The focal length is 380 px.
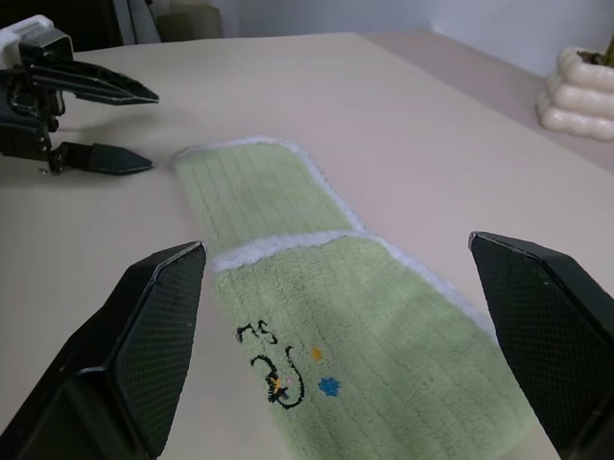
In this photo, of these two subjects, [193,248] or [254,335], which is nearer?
[193,248]

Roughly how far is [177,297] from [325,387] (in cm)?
13.1

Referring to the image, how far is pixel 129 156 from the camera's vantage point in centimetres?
31.6

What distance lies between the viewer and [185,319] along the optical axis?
8.5cm

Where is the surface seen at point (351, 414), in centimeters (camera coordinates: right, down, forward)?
(2.3, 8.8, 17.8)

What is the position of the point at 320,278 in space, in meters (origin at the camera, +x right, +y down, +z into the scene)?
(0.011, 0.031, 0.241)

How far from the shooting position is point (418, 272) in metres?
0.251

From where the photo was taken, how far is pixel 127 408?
5.9 cm

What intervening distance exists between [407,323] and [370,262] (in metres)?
0.051

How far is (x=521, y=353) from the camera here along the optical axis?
79mm

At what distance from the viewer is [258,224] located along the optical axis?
0.276 metres

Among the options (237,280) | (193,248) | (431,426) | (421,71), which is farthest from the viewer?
(421,71)

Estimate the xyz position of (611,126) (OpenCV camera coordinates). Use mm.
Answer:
(362, -122, 437)

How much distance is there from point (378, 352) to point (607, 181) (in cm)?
33.4

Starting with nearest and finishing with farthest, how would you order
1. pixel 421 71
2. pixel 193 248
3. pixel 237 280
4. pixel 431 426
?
pixel 193 248 < pixel 431 426 < pixel 237 280 < pixel 421 71

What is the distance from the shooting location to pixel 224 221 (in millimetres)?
277

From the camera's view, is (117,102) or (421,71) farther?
(421,71)

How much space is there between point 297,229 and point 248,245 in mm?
39

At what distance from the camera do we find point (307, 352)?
0.202 m

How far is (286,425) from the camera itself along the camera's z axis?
17.4 cm

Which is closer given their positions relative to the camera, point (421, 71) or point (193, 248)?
point (193, 248)

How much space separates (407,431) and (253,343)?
0.286 feet
